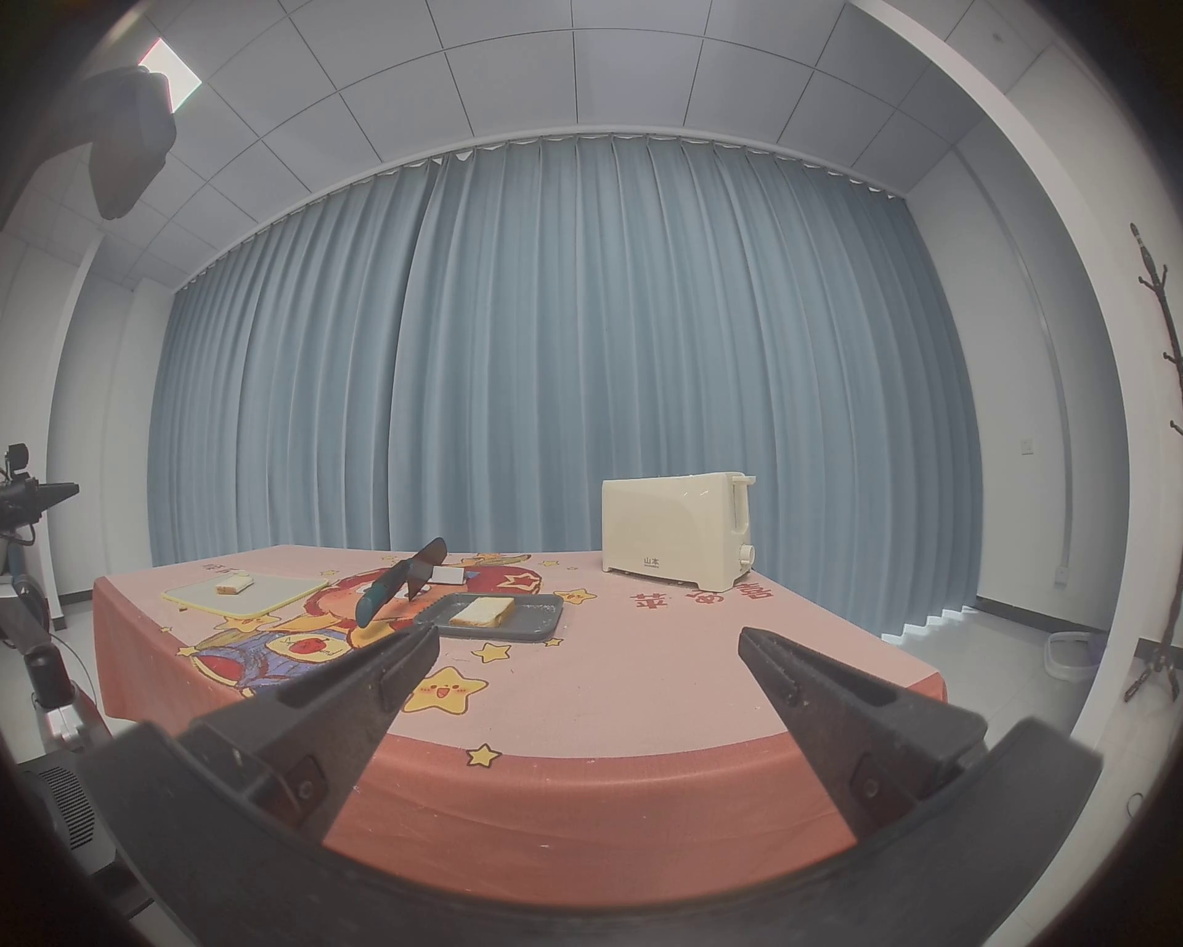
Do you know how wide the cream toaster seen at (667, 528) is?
6 inches
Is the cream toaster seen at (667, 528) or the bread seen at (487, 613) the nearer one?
the bread
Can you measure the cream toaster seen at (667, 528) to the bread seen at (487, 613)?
11 inches
